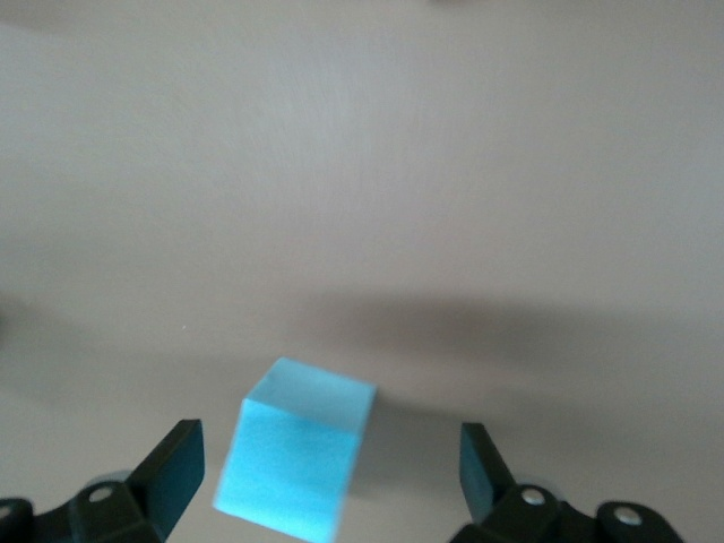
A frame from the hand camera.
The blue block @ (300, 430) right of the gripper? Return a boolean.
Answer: false
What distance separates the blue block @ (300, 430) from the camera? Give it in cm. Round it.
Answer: 21
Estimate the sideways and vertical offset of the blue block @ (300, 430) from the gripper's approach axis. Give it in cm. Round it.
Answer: 2 left; 2 down
